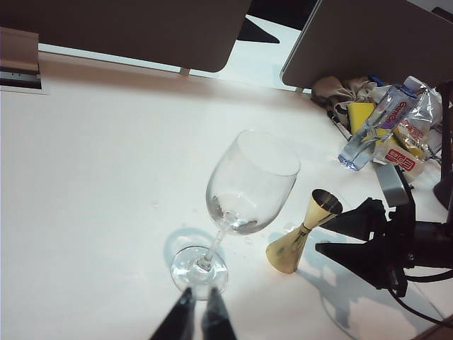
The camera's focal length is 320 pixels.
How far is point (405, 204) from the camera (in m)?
0.390
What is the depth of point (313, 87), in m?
1.006
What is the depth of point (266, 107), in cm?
85.6
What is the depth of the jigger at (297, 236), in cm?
45.9
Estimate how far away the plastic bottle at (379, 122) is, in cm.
69.7
